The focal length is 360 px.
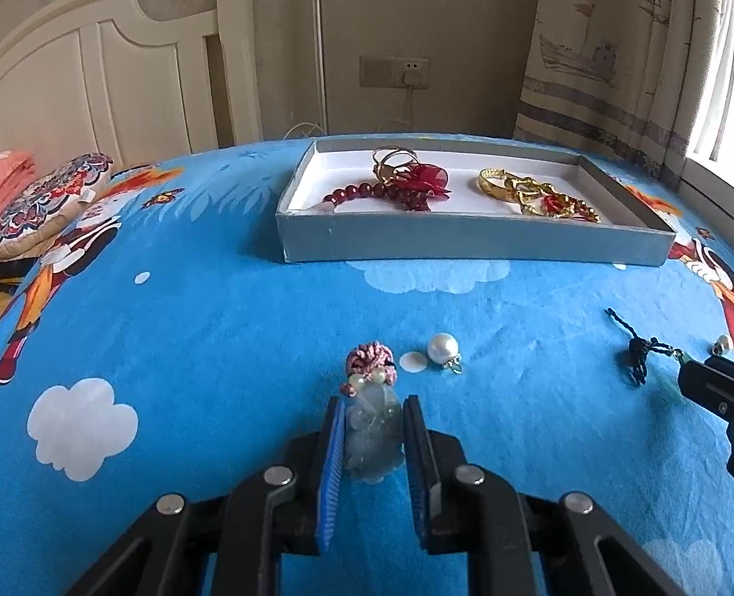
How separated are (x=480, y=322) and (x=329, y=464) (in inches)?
4.77

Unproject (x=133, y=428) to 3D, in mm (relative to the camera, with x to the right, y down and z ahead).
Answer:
(-106, 57, 129)

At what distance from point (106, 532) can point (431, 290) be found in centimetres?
19.9

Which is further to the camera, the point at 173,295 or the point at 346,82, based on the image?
the point at 346,82

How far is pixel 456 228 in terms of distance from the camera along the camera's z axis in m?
0.20

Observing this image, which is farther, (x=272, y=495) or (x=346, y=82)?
(x=346, y=82)

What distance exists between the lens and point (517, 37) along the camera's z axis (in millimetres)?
706

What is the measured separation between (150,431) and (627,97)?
0.79m

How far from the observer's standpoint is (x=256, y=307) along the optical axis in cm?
18.9

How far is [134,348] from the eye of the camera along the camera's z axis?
0.547 ft

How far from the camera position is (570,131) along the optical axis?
0.56m

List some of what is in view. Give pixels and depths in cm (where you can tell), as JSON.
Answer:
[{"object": "red bead bracelet", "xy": [376, 193]}, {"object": "grey tray", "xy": [469, 241], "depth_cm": 20.7}, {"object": "white headboard", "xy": [75, 67]}, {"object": "patterned cushion", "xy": [51, 200]}, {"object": "curtain", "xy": [608, 44]}, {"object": "pink knot", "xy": [371, 358], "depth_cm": 13.1}]

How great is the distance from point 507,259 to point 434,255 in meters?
0.05

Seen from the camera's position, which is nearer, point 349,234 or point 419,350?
point 419,350

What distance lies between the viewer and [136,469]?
114 mm

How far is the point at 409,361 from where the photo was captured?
158 mm

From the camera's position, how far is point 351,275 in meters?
0.21

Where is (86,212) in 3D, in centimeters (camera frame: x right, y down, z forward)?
(-32.4, -10.5, 31.2)
